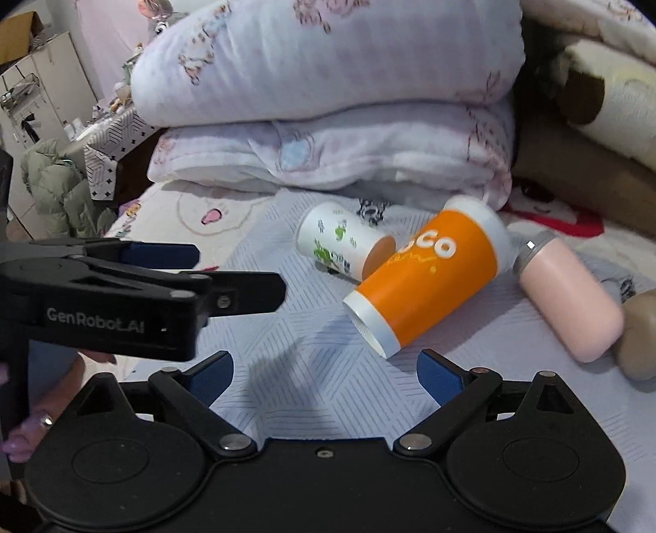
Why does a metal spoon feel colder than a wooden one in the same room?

Metal conducts heat away from your hand faster than wood does.

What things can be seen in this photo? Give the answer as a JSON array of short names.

["white paper cup with green drawings", "orange paper cup", "pink bottle-like object with grey end", "light blue-grey cloth", "folded bedding", "black robot gripper", "black device labelled GenRobot.AI", "hand with a ring", "green padded jacket", "white cabinet"]

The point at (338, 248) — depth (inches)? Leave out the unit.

10.9

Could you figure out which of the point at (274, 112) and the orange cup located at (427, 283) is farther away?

point at (274, 112)

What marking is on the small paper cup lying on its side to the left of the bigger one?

It has small green plant-like drawings on a white background.

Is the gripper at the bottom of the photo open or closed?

The gripper is open, with its two jaws spread apart.

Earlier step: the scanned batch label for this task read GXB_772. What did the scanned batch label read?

GXB_772

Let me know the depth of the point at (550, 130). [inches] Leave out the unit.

11.5

